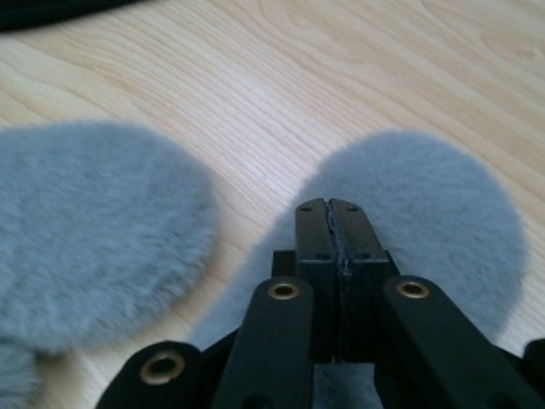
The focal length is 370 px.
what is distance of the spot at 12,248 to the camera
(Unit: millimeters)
That's 112 mm.
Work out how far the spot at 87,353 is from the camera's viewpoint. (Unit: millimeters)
I'd estimate 127 mm.
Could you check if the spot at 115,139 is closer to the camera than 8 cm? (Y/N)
N
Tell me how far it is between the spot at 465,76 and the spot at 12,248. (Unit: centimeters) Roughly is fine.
Roughly 20 cm.
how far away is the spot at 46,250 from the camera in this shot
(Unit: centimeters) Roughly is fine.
Around 11 cm.
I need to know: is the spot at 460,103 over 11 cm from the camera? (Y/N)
Y
